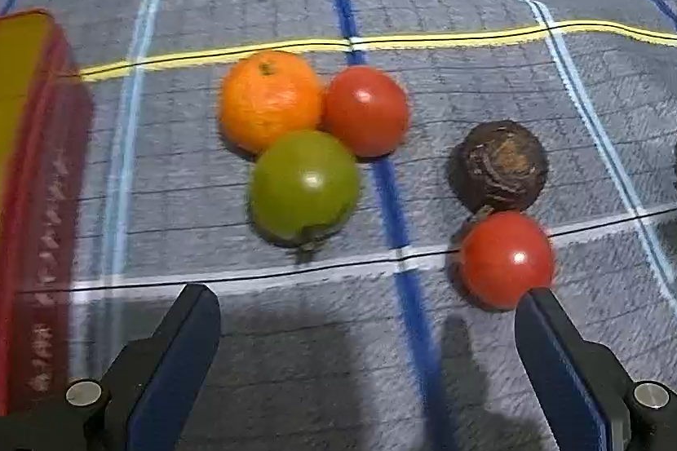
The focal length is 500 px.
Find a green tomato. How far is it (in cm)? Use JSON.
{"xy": [305, 186], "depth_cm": 14.9}
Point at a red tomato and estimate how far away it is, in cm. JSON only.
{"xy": [506, 259], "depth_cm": 14.5}
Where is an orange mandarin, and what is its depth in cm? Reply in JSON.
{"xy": [270, 100], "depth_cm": 17.2}
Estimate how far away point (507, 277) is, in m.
0.144
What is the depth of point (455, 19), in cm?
24.8
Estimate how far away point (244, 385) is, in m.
0.140
